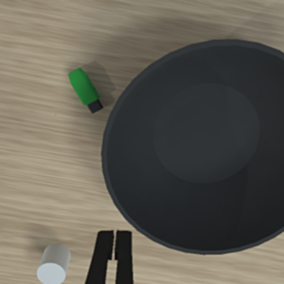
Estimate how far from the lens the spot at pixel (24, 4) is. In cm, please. 21.2 cm.
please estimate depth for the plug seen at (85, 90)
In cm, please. 22.4 cm.
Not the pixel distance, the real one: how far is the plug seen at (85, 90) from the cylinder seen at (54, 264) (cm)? 12.0 cm.
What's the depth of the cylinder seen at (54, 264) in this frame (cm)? 25.2 cm.
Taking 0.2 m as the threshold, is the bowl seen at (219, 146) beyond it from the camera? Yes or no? Yes.
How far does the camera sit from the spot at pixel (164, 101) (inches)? 8.9 in.
